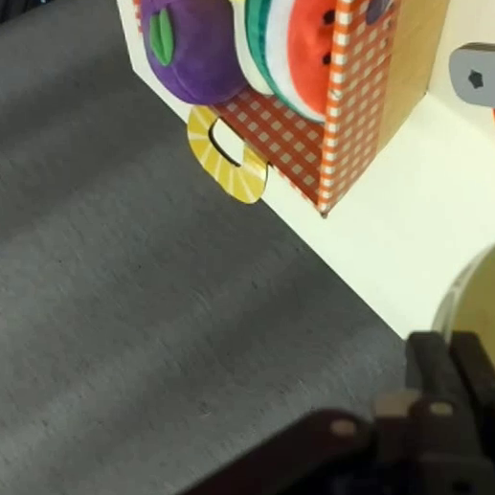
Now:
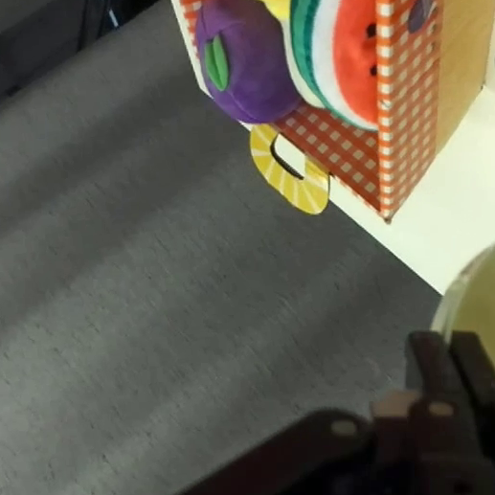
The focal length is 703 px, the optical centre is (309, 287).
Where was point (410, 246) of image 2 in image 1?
[336, 249]
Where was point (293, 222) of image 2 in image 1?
[215, 218]
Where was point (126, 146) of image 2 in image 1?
[46, 123]
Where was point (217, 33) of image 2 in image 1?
[165, 5]
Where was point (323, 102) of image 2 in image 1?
[271, 88]
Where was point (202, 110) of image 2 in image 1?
[129, 96]
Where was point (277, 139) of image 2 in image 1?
[216, 123]
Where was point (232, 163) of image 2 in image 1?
[156, 153]
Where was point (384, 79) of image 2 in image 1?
[337, 68]
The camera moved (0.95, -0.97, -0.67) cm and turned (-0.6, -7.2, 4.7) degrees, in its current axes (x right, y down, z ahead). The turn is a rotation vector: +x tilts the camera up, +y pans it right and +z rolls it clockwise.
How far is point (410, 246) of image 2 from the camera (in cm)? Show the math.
Match in image 1: (336, 249)
Lens distortion: small
Without the rotation = (336, 249) rotated by (0.6, 7.2, -4.7) degrees = (422, 235)
Parallax in x = 422 - 410 = 12 px
Pixels from centre = 422 - 309 = 113 px
Depth = (focal length · move right - pixels from centre · move ahead) / parallax = (703 · 0.95 - 113 · (-0.67)) / 12 = (667.85 - (-75.71)) / 12 = 743.56 / 12 = 62.0 cm
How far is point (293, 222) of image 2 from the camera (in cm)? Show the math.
Match in image 1: (215, 218)
Lens distortion: small
Without the rotation = (215, 218) rotated by (0.6, 7.2, -4.7) degrees = (298, 216)
Parallax in y = 216 - 222 = -6 px, too small to triangulate
Depth ≈ 125.1 cm
